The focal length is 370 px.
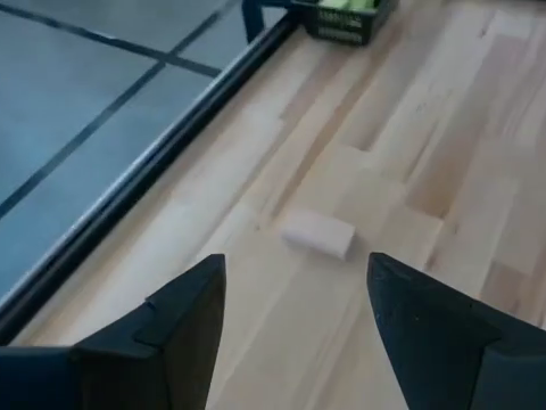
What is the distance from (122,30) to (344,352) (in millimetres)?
2570

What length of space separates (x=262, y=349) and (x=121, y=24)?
261.8 cm

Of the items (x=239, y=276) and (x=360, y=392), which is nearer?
(x=360, y=392)

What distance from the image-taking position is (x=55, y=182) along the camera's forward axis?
1616 millimetres

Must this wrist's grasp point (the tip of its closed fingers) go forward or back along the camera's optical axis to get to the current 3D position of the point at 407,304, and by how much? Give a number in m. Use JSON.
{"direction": "back", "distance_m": 0.027}

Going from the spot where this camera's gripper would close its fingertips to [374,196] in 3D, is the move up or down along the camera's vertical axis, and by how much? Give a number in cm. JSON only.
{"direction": "up", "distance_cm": 2.8}

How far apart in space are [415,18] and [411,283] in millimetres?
514

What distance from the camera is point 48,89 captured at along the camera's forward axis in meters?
2.033

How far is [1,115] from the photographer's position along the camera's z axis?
6.412ft

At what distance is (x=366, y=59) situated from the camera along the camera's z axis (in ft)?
1.506

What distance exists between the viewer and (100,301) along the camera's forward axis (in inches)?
12.59

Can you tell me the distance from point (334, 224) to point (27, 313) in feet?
0.925

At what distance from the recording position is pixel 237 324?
0.962 ft

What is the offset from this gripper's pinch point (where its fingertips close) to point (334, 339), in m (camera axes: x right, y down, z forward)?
(0.038, 0.081, 0.167)

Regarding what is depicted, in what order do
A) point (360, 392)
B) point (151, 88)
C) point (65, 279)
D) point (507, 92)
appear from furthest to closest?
point (151, 88), point (507, 92), point (65, 279), point (360, 392)

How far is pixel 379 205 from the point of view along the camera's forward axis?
33.9 cm

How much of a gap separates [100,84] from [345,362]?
7.030ft

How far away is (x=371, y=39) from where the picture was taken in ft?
1.544

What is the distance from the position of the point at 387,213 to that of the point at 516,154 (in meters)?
0.141

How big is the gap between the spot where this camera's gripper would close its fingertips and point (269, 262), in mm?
214

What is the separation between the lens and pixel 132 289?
322 millimetres

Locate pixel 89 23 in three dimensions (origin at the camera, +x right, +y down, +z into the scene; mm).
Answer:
(-1219, -1204, 2418)

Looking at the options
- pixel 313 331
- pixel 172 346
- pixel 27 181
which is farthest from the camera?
pixel 27 181

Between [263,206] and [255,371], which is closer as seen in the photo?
[255,371]

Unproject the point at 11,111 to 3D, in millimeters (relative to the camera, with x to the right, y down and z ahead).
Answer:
(-1416, -509, 1964)

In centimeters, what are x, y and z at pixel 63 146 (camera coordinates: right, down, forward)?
(-101.0, -28.2, 175.0)

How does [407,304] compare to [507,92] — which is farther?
[507,92]
